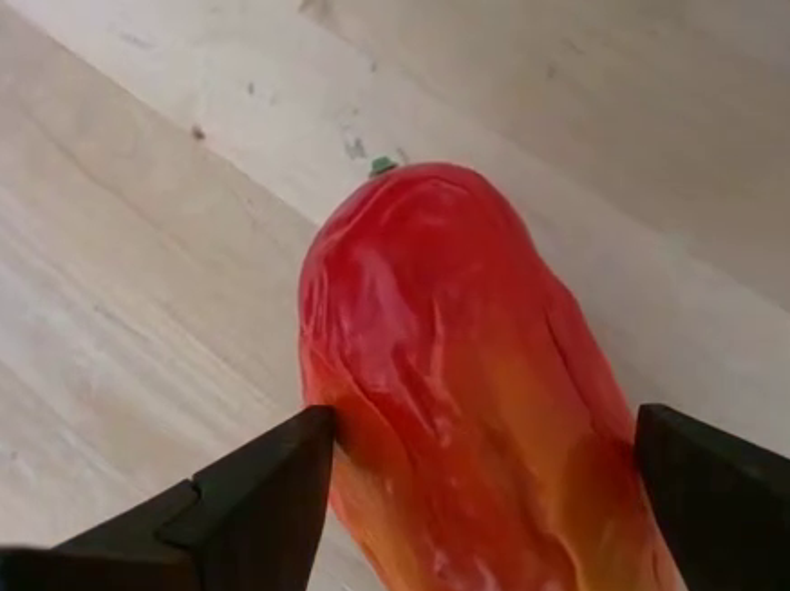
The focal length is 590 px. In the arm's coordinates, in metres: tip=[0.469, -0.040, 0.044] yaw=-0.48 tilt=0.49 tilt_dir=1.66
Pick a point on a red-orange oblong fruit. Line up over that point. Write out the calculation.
Red-orange oblong fruit: pixel (489, 503)
Where the gripper would land: (483, 426)
Error right in the image ≈ 0.002 m
Error up in the image ≈ -0.012 m
Image right, in the arm's axes = (cos(yaw), sin(yaw)) = (cos(-0.48), sin(-0.48)) = (0.887, -0.462)
Image up, in the arm's axes = (-sin(yaw), cos(yaw)) = (0.462, 0.887)
Move = error right × image right + error up × image up = 0.002 × (0.887, -0.462) + (-0.012) × (0.462, 0.887) = (-0.004, -0.012) m
Target = tip + move = (0.469, -0.040) + (-0.004, -0.012) = (0.465, -0.052) m
Length of the move = √((-0.004)² + (-0.012)²) = 0.013 m
Lined up before the move (within 0.02 m)? 0.013 < 0.02, so yes
